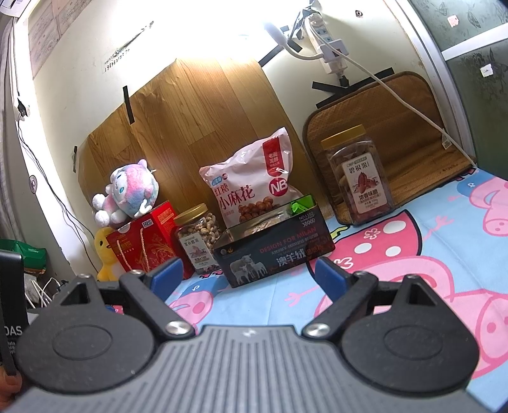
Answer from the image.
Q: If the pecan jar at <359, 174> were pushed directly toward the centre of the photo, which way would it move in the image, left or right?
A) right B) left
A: B) left
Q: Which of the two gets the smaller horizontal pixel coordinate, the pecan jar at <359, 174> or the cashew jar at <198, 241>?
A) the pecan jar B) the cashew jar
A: B) the cashew jar
